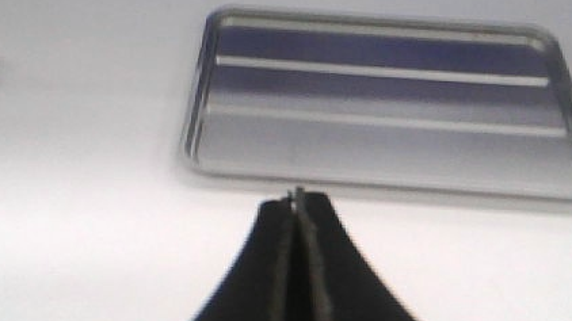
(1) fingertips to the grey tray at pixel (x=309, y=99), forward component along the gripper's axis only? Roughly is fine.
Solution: Ignoring sideways offset, the grey tray at pixel (x=309, y=99) is ahead of the fingertips along the gripper's pointing direction by 28 cm.
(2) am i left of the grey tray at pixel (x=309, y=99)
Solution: yes
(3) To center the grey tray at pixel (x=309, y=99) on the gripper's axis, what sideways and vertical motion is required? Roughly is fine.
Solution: The alignment correction needed for the grey tray at pixel (x=309, y=99) in the gripper's own frame is 1 cm to the right and 9 cm down.
